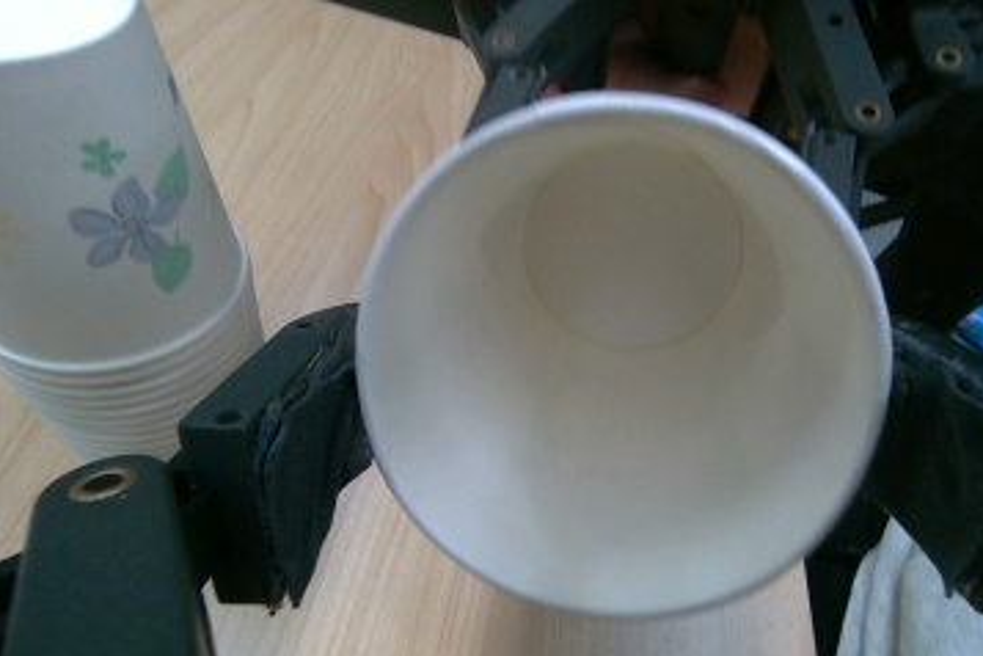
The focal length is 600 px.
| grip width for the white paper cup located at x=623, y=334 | 0.06 metres |
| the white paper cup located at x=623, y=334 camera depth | 0.14 metres |
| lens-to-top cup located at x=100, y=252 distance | 0.14 metres |
